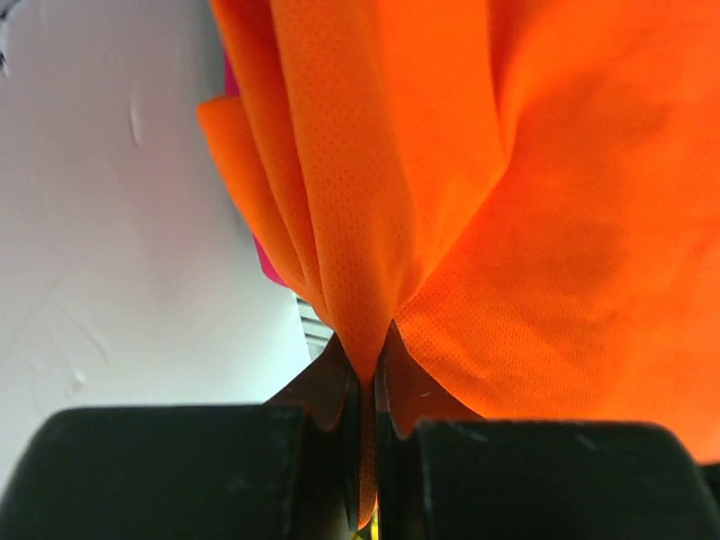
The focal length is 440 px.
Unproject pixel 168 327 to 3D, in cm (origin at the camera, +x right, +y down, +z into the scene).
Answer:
(-10.3, 3.0, 22.7)

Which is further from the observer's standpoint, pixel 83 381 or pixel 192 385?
pixel 192 385

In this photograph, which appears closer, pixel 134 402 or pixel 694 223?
pixel 694 223

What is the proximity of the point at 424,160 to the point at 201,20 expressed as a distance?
0.447 ft

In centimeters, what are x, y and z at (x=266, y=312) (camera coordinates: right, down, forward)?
(-7.9, 3.3, 35.0)

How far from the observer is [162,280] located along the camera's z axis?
0.21 metres

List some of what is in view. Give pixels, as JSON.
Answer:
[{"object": "magenta-pink tee", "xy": [268, 266]}]

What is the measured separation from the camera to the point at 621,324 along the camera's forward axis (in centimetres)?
18.4

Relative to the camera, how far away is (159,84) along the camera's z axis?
184mm

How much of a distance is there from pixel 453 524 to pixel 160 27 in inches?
8.26

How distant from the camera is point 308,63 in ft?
0.32

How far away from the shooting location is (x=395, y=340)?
0.12m

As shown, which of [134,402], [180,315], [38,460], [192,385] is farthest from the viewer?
[192,385]

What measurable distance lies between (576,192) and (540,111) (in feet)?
0.11

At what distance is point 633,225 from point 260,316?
0.849 ft

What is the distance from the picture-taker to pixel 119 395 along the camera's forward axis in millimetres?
201

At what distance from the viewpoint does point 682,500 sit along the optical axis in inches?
1.17

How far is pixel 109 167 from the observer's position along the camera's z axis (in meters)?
0.17
